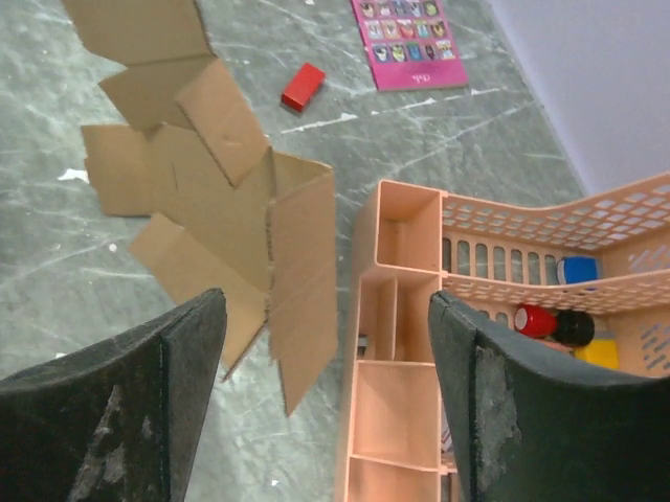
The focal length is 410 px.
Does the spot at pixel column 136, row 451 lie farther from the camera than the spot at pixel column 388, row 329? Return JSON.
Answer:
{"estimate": false}
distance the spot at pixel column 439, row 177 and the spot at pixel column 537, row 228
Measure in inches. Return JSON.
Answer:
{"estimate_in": 5.1}
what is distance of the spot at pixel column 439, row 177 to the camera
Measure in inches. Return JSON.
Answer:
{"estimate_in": 20.0}
